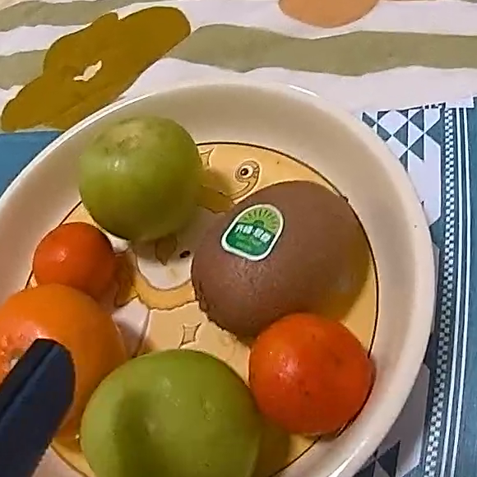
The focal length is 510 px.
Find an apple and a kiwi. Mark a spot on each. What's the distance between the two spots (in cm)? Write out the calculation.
Apple: at (139, 173), depth ≈ 18.7 cm
Kiwi: at (289, 248), depth ≈ 16.2 cm
Offset across the image ≈ 6.3 cm
Depth offset = 18.7 - 16.2 = 2.5 cm
Total distance = √(offset across the image² + depth offset²) = √(6.3² + 2.5²) = 6.8 cm
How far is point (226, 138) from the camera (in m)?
0.240
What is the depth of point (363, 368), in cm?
14.7
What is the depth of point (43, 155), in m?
0.229
